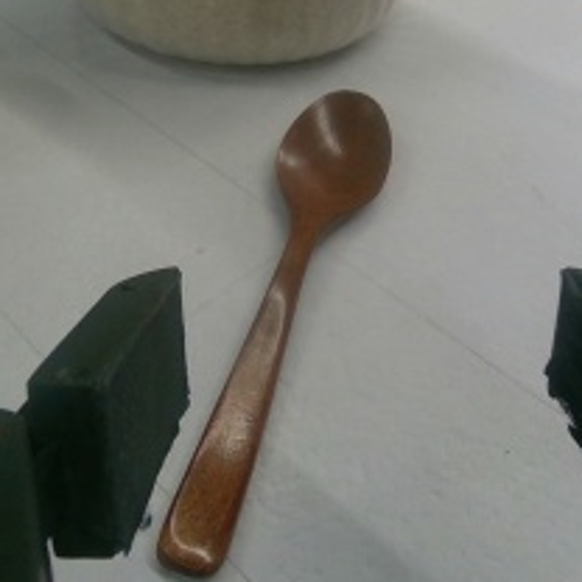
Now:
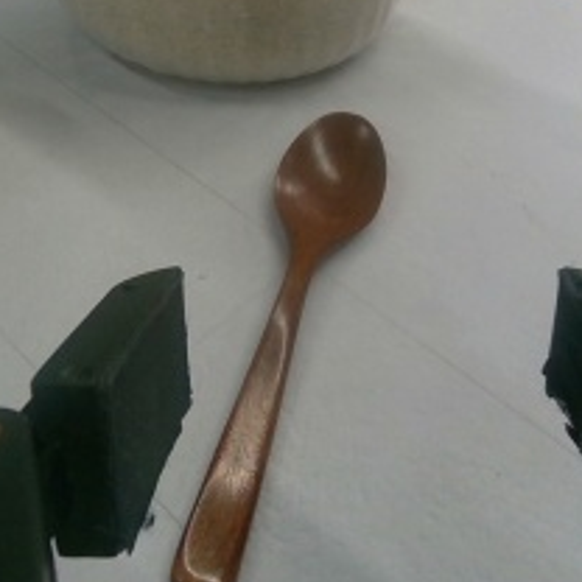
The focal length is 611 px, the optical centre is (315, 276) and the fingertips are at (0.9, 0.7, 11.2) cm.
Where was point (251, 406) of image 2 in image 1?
[247, 376]
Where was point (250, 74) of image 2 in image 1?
[254, 54]
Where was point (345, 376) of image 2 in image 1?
[346, 350]
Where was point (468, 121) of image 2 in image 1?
[476, 104]
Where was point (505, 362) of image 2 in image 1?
[512, 339]
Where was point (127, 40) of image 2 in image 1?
[129, 18]
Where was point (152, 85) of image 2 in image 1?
[155, 67]
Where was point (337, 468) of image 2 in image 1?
[336, 442]
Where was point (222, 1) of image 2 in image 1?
out of view
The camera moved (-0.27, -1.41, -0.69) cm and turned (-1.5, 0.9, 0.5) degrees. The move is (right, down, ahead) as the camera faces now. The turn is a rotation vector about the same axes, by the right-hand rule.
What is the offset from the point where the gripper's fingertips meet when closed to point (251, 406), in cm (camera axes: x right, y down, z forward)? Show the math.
In image 1: (247, 376)
Lens distortion: small
Corrected for the turn = (247, 376) rotated by (1.5, -0.9, -0.5) degrees = (238, 360)
Parallax in y = 360 - 406 = -46 px
Pixels from centre = 360 - 276 = 84 px
Depth = (focal length * move down - pixels from centre * move ahead) / parallax = (611 * (-1.41) - 84 * (-0.69)) / (-46) = (-861.51 - (-57.96)) / (-46) = -803.55 / (-46) = 17.5 cm
Right of the camera = (x - centre x) * depth / focal length = (251 - 315) * 17.5 / 611 = -1.8 cm
Down from the camera = (y - centre y) * depth / focal length = (406 - 276) * 17.5 / 611 = 3.7 cm
Offset = (right, down, depth) - fingertips = (-1.8, 3.7, 17.5) - (0.9, 0.7, 11.2) = (-2.7, 3.0, 6.3) cm
Between the fingers? no
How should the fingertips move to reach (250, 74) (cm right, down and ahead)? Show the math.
In image 1: (254, 54)
Lens distortion: small
Corrected for the turn = (254, 54) rotated by (1.5, -0.9, -0.5) degrees = (242, 36)
Parallax in y = 36 - 74 = -38 px
Pixels from centre = 36 - 276 = -240 px
Depth = (focal length * move down - pixels from centre * move ahead) / parallax = (611 * (-1.41) - (-240) * (-0.69)) / (-38) = (-861.51 - 165.6) / (-38) = -1027.11 / (-38) = 27.0 cm
Right of the camera = (x - centre x) * depth / focal length = (250 - 315) * 27.0 / 611 = -2.9 cm
Down from the camera = (y - centre y) * depth / focal length = (74 - 276) * 27.0 / 611 = -8.9 cm
Offset = (right, down, depth) - fingertips = (-2.9, -8.9, 27.0) - (0.9, 0.7, 11.2) = (-3.8, -9.6, 15.8) cm
Between the fingers? no
